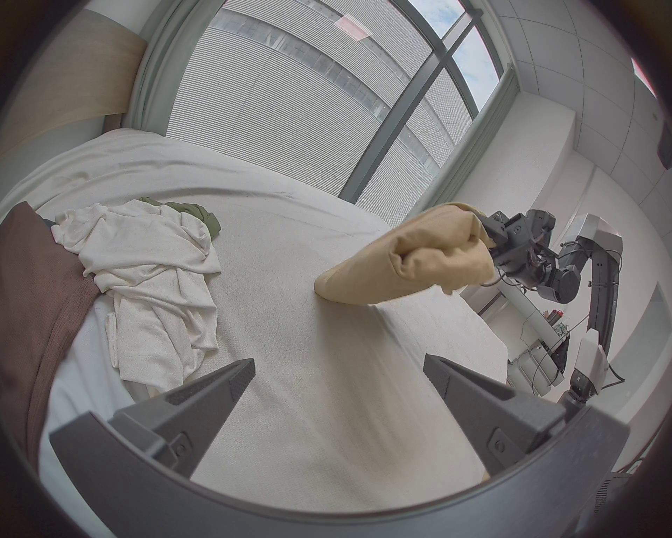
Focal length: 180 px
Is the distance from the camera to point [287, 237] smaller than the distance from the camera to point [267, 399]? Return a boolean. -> False
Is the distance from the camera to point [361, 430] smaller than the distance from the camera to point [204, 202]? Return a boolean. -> True
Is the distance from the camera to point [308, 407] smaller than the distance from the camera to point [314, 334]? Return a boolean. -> True
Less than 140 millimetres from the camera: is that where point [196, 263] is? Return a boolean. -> False
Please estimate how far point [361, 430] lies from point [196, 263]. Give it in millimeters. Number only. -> 298
